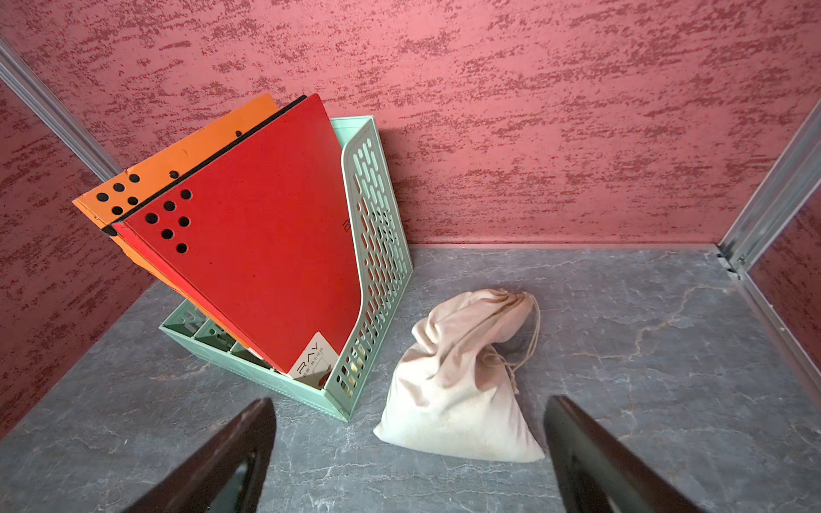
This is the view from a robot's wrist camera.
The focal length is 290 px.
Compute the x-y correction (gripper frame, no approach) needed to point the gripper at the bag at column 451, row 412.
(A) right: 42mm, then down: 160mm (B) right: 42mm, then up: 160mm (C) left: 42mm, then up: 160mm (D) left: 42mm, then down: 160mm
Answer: A
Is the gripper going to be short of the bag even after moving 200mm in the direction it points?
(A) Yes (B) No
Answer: B
